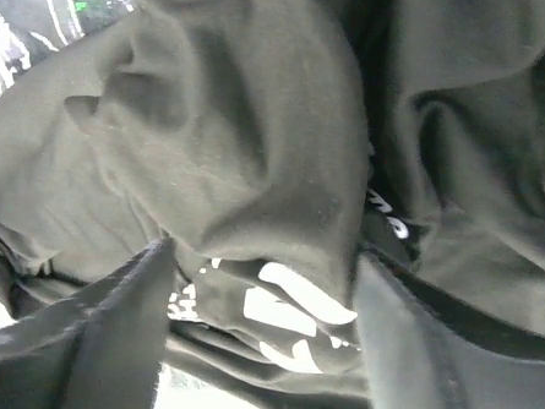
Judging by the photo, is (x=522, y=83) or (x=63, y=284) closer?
(x=522, y=83)

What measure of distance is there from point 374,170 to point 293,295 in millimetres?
76

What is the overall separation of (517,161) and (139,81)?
135 millimetres

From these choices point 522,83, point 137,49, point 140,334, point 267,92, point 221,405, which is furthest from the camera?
point 221,405

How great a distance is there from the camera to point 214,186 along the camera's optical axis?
183mm

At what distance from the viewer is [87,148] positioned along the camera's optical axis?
0.854 feet

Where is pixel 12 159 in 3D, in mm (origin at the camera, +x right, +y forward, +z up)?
(-177, 321, 30)

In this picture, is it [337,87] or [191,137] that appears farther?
[191,137]

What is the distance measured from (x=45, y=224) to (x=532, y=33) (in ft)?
1.079

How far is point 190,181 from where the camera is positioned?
190 mm

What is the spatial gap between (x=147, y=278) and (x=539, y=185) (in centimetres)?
11.7

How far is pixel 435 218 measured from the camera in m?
0.166

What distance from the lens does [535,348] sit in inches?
2.68

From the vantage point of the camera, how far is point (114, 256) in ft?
1.068

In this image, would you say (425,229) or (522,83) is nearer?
(522,83)

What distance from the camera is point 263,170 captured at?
16.8 centimetres

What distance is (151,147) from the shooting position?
0.618 feet

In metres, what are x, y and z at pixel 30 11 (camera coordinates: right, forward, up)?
(-0.124, 0.238, 0.099)

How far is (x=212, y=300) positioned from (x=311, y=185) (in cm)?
15.2

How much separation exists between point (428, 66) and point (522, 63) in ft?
0.080

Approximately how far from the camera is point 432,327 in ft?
0.269

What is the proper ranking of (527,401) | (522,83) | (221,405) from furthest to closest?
(221,405) > (522,83) > (527,401)

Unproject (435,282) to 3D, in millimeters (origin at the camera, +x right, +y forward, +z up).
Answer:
(63, 188, -30)
